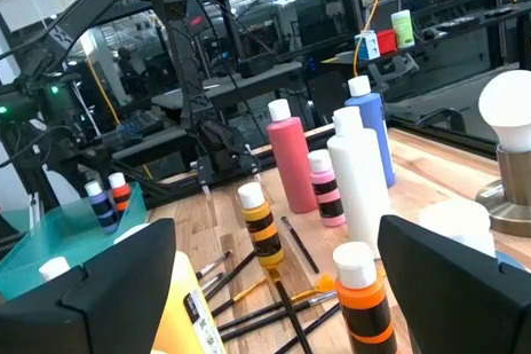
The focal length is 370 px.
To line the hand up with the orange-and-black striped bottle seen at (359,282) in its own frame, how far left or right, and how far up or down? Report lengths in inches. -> right: 2.5 / down: 4.1
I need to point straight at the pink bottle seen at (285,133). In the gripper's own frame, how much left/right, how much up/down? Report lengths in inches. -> right: 1.5 / down: 3.2
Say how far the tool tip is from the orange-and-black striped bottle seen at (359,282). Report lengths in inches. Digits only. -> 6.4
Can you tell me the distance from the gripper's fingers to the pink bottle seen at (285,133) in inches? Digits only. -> 16.1
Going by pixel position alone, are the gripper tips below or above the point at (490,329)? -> above
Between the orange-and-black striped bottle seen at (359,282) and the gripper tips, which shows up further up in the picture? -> the gripper tips
